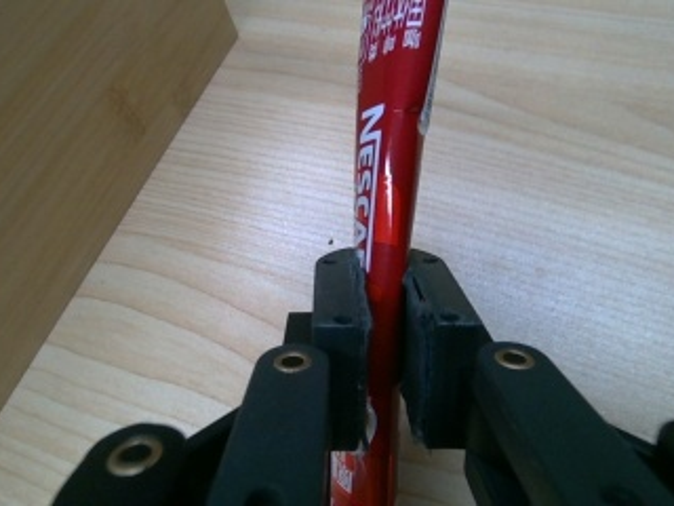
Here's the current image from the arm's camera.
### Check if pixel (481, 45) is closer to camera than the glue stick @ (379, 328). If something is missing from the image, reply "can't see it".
can't see it

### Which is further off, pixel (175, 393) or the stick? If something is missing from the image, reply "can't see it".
pixel (175, 393)

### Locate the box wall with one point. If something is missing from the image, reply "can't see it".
(20, 211)

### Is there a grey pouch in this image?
no

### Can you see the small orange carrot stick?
no

